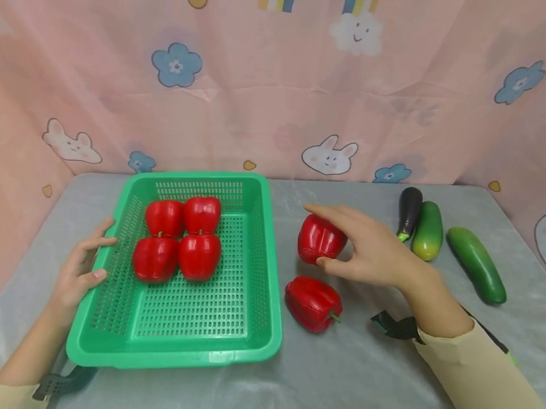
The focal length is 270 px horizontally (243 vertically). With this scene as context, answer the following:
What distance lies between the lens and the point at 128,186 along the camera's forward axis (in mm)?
483

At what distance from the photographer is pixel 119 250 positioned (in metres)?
0.43

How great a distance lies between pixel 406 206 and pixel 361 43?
0.37 meters

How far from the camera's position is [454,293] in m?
0.52

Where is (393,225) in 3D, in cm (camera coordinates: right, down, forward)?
(26.2, 5.1, 62.3)

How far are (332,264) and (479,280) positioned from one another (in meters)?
0.33

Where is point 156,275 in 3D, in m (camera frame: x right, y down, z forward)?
(-0.191, 0.128, 0.435)

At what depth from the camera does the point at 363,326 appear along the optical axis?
462 millimetres

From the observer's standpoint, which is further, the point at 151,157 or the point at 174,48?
the point at 151,157

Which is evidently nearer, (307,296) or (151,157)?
(307,296)

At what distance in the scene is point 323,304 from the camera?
0.42 m

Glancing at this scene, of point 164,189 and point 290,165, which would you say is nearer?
point 164,189

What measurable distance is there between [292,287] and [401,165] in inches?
16.76

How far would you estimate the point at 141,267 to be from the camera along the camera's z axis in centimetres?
43.5

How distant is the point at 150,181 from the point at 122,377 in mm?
346

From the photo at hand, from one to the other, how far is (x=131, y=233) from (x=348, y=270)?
362 millimetres

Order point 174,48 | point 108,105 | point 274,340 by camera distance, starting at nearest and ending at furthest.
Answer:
point 274,340
point 174,48
point 108,105

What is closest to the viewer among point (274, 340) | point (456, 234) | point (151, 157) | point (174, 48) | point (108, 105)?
point (274, 340)

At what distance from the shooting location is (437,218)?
0.59 m

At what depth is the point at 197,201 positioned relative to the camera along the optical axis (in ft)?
1.71

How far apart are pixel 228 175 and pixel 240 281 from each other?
0.22 m

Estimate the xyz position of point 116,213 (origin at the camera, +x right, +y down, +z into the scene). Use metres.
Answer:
(-0.268, 0.018, 0.453)

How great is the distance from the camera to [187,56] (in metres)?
0.47
